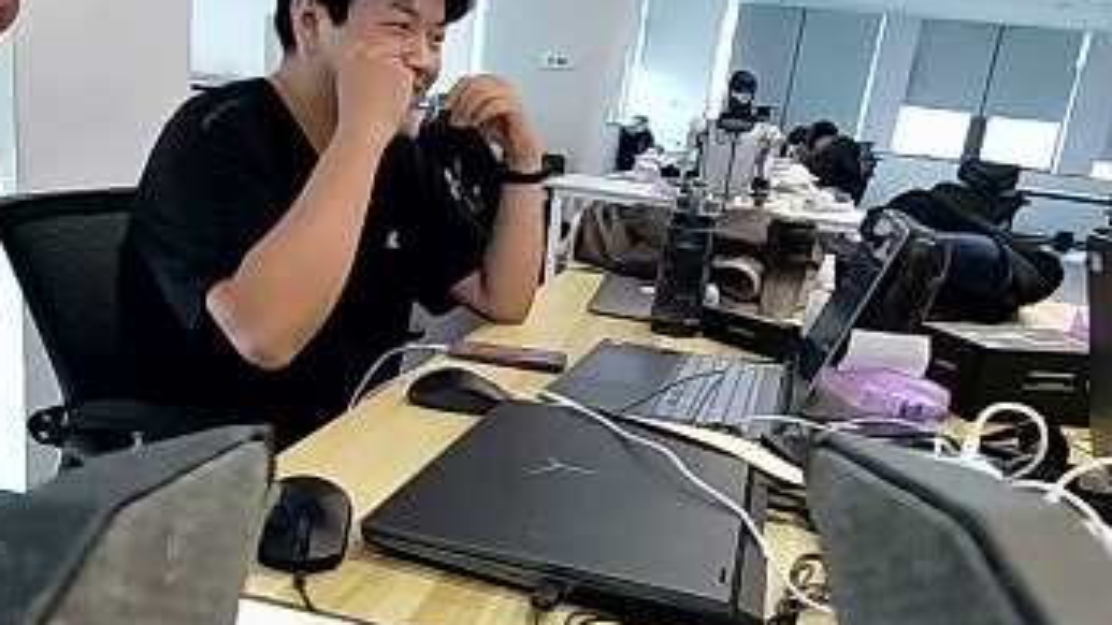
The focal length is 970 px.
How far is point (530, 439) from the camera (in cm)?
89.0
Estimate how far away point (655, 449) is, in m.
0.888
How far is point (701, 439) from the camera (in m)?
0.931
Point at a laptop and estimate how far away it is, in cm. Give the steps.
Position in the image: (636, 526)
Endpoints: (427, 467), (762, 558)
Span in pixels = √((762 − 427)² + (558 − 467)²) = 347 px
Real span ≈ 27.6 cm
Distance = focal length × real span ÷ span in pixels = 970 × 27.6 ÷ 347 = 77.2 cm
